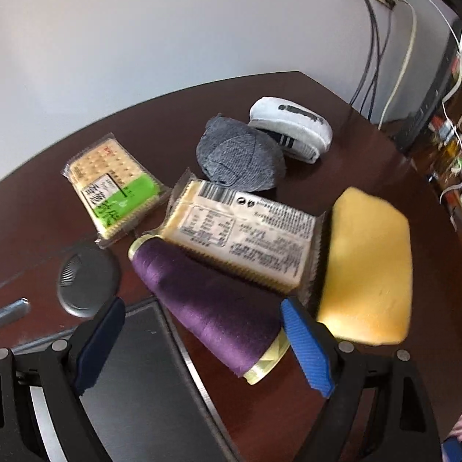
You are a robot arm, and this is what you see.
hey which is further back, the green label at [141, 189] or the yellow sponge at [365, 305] the green label
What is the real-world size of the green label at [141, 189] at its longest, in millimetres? 52 mm
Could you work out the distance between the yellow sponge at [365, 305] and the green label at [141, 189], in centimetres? 18.1 cm
